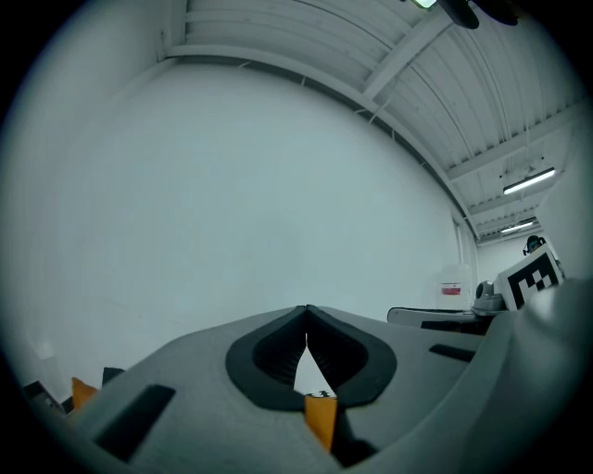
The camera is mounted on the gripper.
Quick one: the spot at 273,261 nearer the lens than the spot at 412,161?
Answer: yes
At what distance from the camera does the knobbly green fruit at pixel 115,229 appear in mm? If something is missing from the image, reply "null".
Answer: null
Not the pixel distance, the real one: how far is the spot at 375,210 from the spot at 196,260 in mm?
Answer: 889
